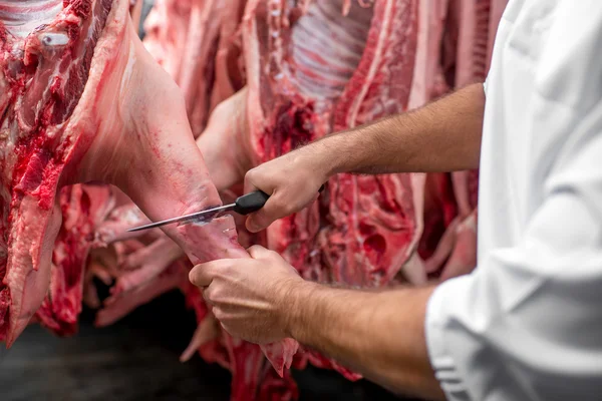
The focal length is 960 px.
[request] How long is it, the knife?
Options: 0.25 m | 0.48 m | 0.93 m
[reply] 0.25 m
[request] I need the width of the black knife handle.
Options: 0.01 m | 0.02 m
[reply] 0.02 m
